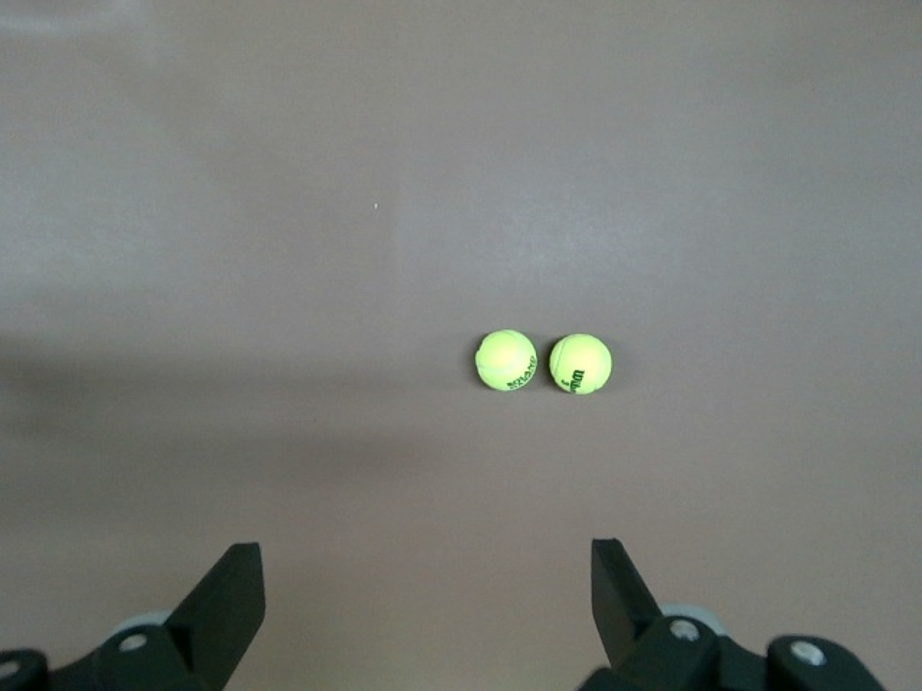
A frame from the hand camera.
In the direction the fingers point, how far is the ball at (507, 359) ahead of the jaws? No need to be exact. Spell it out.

forty-three centimetres

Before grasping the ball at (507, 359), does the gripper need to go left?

no

